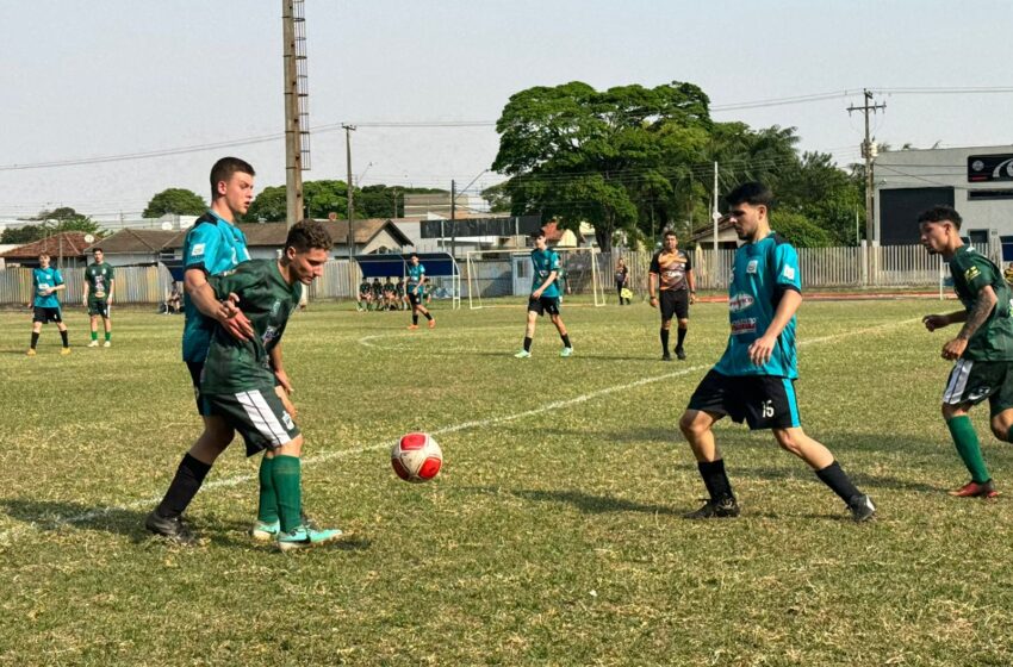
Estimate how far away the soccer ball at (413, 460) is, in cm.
682.0
